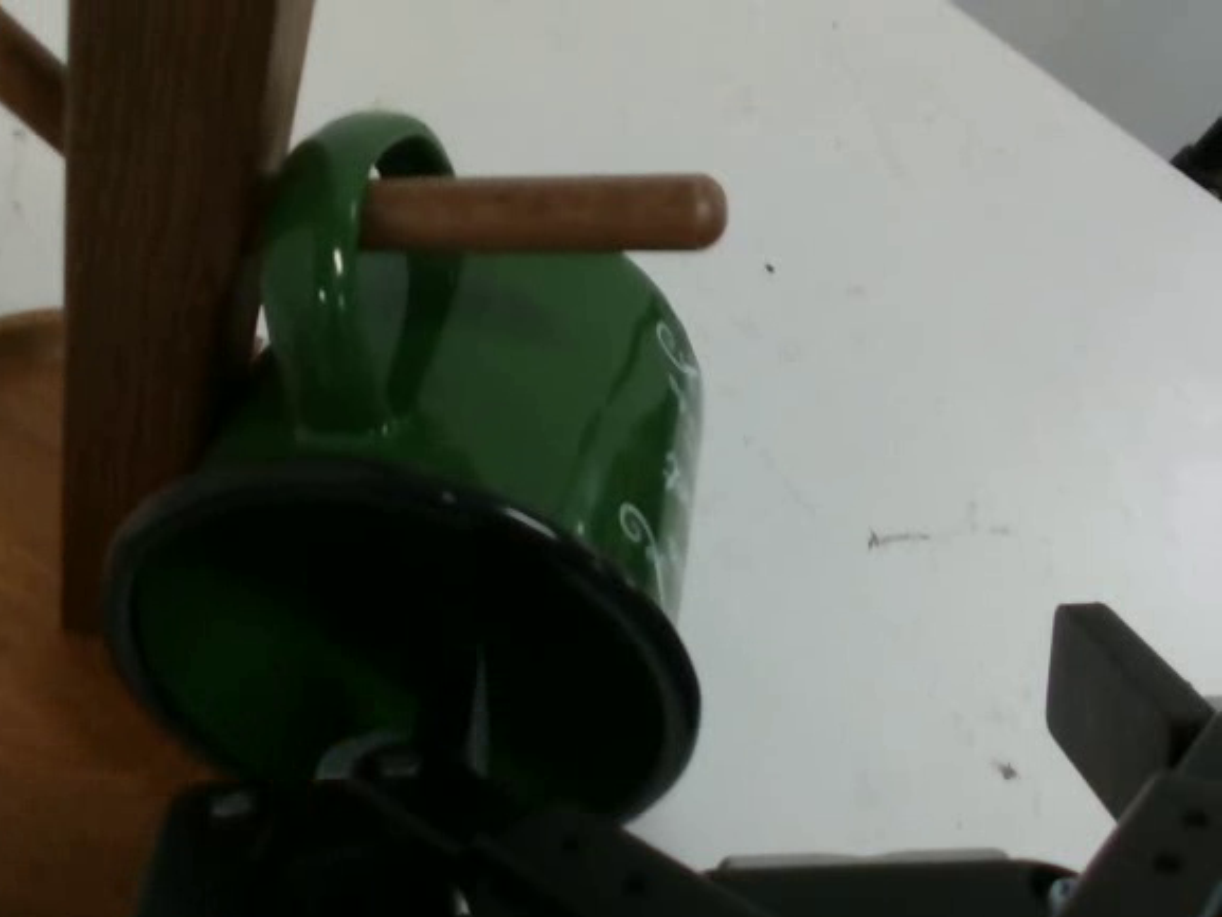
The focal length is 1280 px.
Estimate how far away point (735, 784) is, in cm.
31.1
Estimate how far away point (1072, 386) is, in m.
0.430
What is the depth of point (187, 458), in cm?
20.4
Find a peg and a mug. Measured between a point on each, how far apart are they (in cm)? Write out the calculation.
Peg: pixel (545, 212), depth: about 15.8 cm
Mug: pixel (502, 422), depth: about 17.4 cm
Difference in the image plane: about 2.5 cm
Depth difference = 17.4 - 15.8 = 1.6 cm
Straight-line distance = sqrt(difference in the image plane^2 + depth difference^2) = sqrt(2.5^2 + 1.6^2) = 3.0 cm
